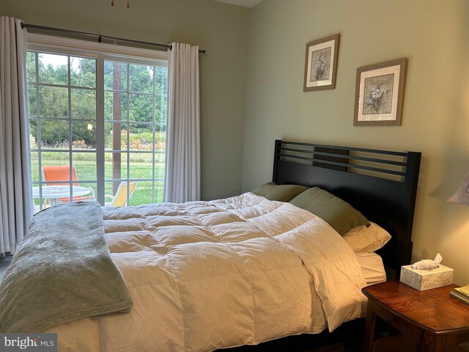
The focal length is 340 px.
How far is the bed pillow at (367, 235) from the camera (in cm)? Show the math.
Opposite edges: (354, 252), (383, 228)
Actual size ≈ 23.6 cm
Size in the image = sqrt((383 - 354)^2 + (252 - 228)^2) = 38 px
Distance = focal length * actual size / size in the image = 340 * 23.6 / 38 = 211.2 cm
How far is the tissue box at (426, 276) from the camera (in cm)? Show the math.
Opposite edges: (399, 278), (453, 277)
Actual size ≈ 28.1 cm
Size in the image = sqrt((453 - 399)^2 + (278 - 277)^2) = 54 px
Distance = focal length * actual size / size in the image = 340 * 28.1 / 54 = 176.9 cm
